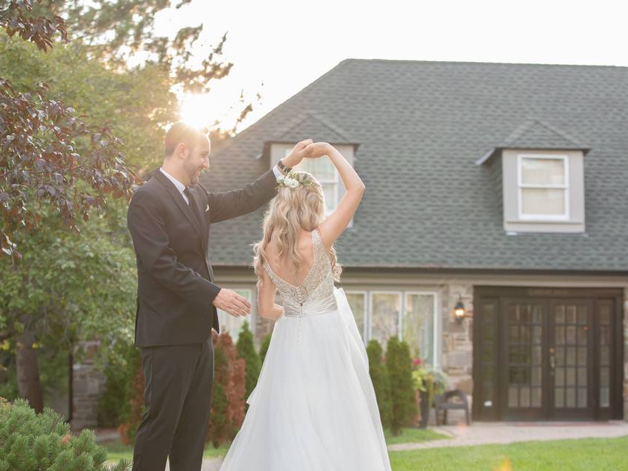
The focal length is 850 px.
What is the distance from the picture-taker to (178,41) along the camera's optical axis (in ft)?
65.6

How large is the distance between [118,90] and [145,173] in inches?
59.3

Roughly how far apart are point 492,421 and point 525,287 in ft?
8.58

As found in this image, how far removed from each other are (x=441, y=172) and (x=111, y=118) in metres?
7.37

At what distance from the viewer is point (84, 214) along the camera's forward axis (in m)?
6.44

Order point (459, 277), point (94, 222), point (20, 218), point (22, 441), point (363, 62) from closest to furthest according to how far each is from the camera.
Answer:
point (22, 441), point (20, 218), point (94, 222), point (459, 277), point (363, 62)

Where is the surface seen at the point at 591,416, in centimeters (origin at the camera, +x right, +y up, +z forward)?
(532, -348, 1618)

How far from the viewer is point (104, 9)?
18.8 metres

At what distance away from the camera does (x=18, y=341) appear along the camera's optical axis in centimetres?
1418

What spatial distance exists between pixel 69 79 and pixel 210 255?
14.3 ft

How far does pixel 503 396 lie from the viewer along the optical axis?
52.6 ft

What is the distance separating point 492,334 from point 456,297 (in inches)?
42.7

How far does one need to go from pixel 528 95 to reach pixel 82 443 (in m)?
15.6

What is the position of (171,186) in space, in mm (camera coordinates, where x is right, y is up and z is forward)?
(-817, 280, 4860)

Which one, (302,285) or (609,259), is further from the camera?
(609,259)

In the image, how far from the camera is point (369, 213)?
1636 centimetres

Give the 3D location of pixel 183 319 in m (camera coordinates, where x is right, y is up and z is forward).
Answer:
(-0.72, -0.47, 4.72)

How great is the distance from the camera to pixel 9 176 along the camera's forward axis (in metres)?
5.97

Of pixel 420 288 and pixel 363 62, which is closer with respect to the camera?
pixel 420 288

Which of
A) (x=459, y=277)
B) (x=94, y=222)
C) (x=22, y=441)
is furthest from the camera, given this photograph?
(x=459, y=277)

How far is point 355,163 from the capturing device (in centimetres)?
1691

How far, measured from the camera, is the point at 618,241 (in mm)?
16230

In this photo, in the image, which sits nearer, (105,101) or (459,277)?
(105,101)
